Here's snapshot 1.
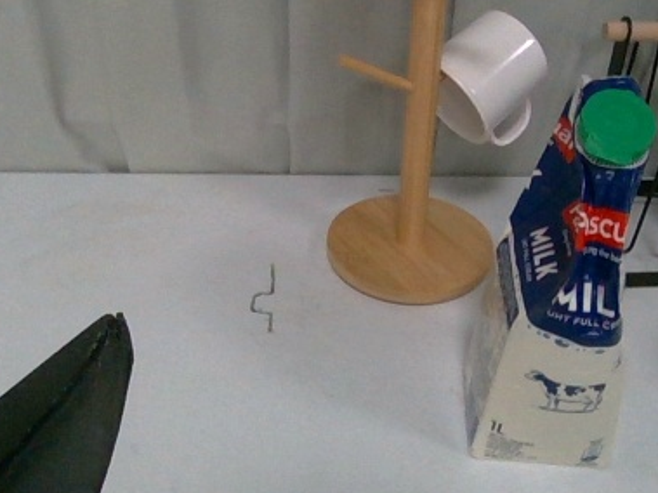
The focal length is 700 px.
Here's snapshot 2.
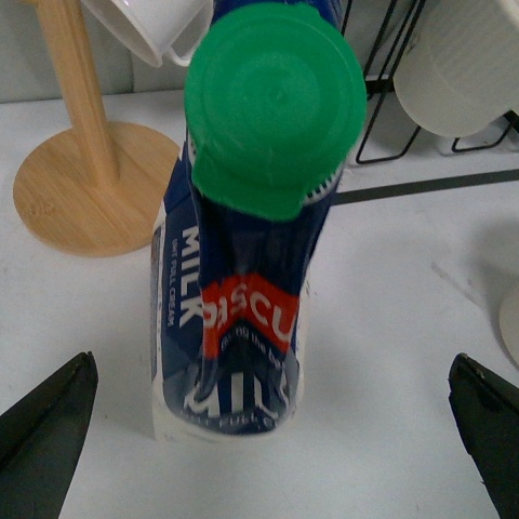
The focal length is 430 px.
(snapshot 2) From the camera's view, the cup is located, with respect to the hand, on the left.
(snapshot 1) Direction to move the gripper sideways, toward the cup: right.
